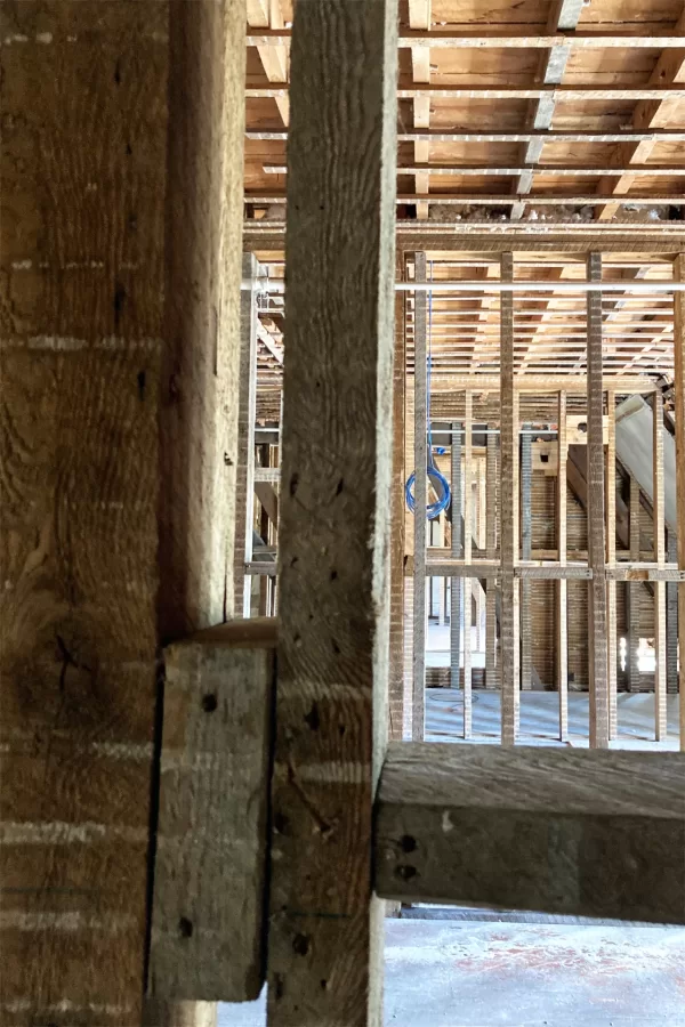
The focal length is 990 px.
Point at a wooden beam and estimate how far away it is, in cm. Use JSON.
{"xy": [597, 519], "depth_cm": 442.9}
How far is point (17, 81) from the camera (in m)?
1.75
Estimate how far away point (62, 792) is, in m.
1.72
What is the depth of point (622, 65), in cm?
358.0
